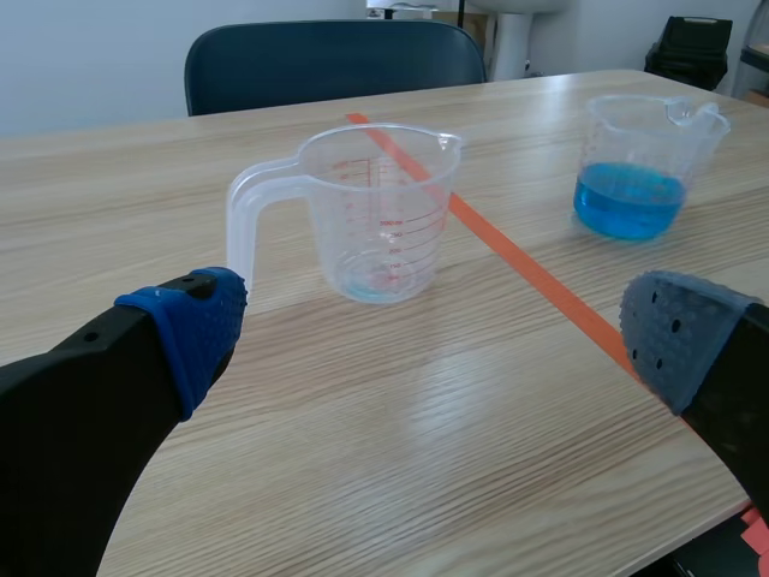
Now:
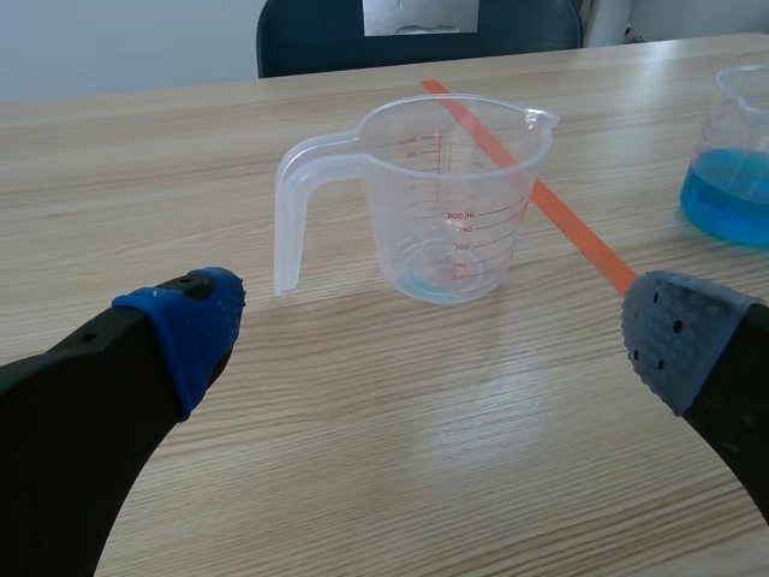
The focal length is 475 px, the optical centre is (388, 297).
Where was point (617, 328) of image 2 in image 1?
[528, 313]
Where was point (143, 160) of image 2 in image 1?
[81, 196]
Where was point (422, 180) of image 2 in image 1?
[357, 194]
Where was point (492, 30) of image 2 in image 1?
[405, 69]
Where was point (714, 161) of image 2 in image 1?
[594, 172]
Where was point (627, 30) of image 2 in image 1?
[527, 66]
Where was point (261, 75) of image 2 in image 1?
[191, 113]
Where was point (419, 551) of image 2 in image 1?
[381, 503]
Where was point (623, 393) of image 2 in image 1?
[538, 362]
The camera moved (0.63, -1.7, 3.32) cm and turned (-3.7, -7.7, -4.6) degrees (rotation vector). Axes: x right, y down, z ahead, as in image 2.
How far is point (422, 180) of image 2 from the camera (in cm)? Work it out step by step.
In image 1: (357, 194)
Lens distortion: small
Corrected for the turn = (357, 194) rotated by (3.7, 7.7, 4.6) degrees = (431, 162)
Disparity in y = 162 - 180 = -18 px
Pixels from centre = 162 - 297 = -135 px
Depth = (focal length · move down - pixels from centre · move ahead) / disparity = (475 · (-1.7) - (-135) · 3.32) / (-18) = (-807.5 - (-448.2)) / (-18) = -359.3 / (-18) = 20.0 cm
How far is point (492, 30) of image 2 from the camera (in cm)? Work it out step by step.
In image 1: (405, 69)
Lens distortion: small
Corrected for the turn = (405, 69) rotated by (3.7, 7.7, 4.6) degrees = (492, 31)
Disparity in y = 31 - 30 = 1 px, too small to triangulate
Depth by eye ≈ 61.9 cm
